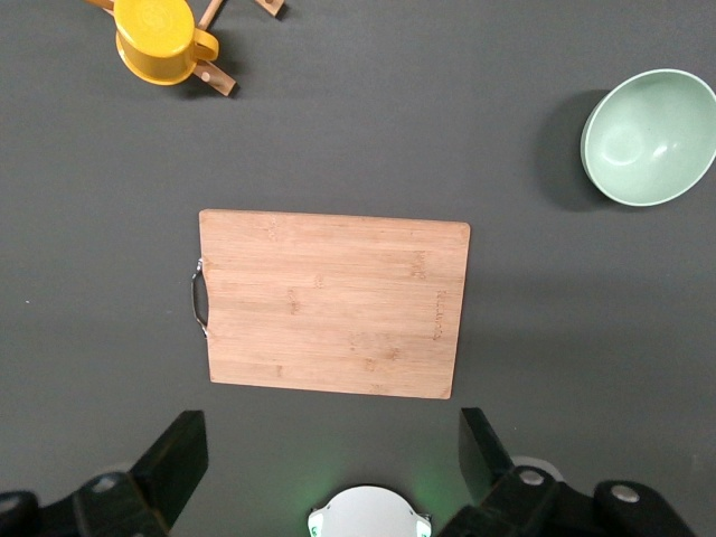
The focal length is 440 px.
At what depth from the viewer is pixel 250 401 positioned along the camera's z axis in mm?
617

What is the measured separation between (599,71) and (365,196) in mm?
295

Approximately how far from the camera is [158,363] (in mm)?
608

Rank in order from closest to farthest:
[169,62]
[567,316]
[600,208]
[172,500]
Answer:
[172,500] < [169,62] < [600,208] < [567,316]

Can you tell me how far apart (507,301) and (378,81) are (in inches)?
12.27

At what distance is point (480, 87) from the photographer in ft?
1.600

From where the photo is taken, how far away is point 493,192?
0.519 meters

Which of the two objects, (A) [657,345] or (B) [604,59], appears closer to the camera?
(B) [604,59]

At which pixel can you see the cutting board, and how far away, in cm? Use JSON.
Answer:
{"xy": [333, 303], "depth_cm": 55.7}

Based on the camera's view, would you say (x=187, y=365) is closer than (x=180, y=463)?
No

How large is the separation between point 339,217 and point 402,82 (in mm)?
170

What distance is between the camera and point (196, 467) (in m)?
0.144

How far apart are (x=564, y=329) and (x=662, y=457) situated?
250 millimetres

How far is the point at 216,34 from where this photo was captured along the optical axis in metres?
0.488

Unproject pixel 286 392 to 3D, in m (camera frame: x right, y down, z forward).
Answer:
(-0.105, 0.167, 0.609)

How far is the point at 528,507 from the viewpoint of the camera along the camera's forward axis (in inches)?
3.71

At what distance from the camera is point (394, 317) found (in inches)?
21.94

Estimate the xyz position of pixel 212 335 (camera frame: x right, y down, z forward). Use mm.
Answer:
(-201, 83, 581)
